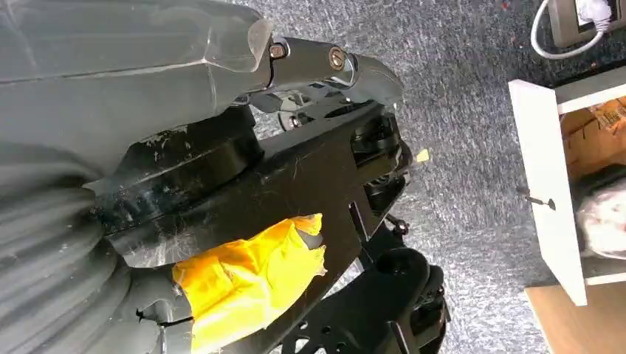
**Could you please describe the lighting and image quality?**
The scene is brightly lit and the image is fairly clear, though a little grainy.

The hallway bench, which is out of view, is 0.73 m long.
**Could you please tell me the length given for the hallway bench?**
0.73 m

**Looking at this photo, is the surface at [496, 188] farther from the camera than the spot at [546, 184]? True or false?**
True

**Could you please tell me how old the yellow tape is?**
The photo can't show its age.

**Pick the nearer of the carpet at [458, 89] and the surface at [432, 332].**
It's the surface at [432, 332].

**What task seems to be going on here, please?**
No clear task is visible, though the robot arm is near an open white cabinet or drawer.

